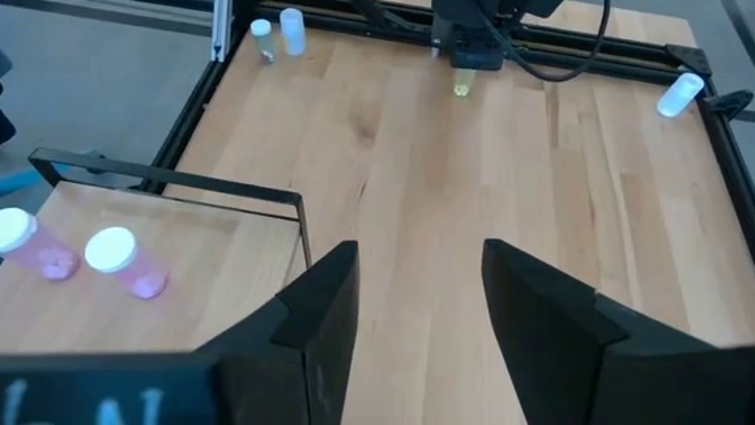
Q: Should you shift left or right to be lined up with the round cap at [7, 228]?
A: The answer is left.
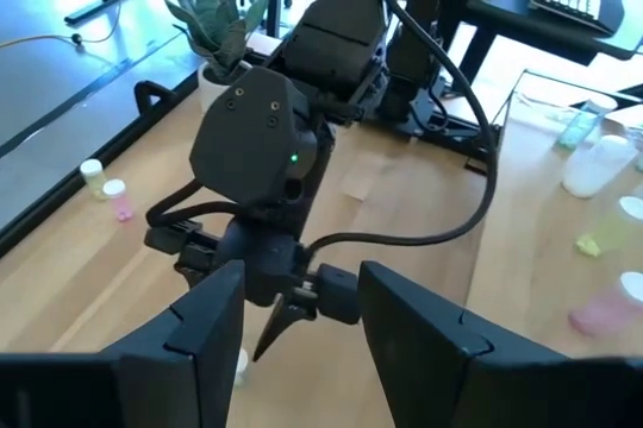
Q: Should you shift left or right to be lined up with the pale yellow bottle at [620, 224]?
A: The answer is right.
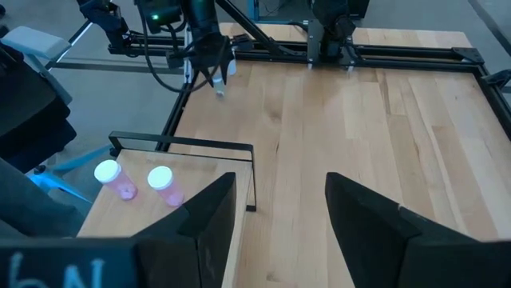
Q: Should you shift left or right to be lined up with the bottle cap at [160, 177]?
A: The answer is left.
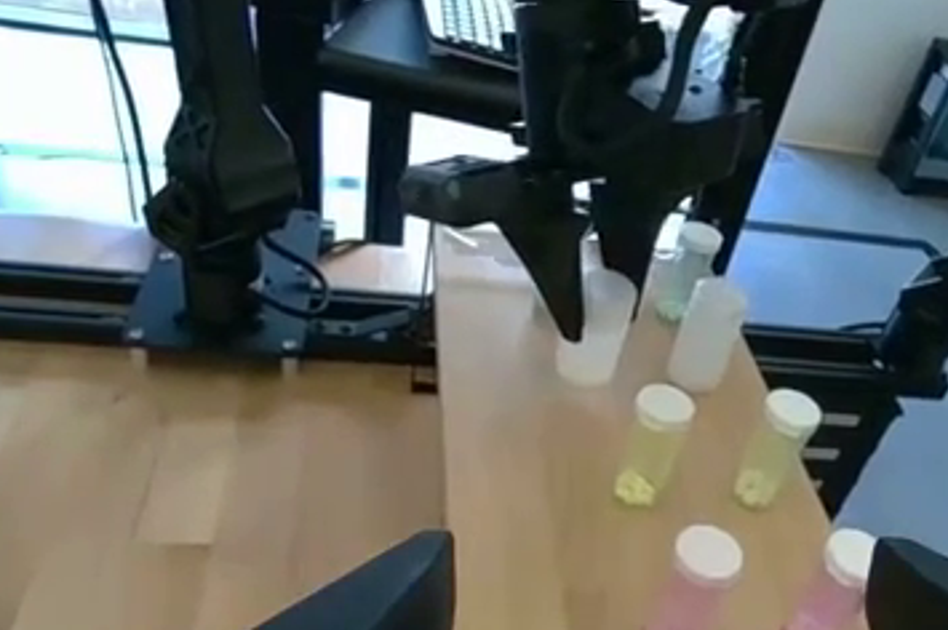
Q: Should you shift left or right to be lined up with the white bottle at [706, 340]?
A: The answer is right.
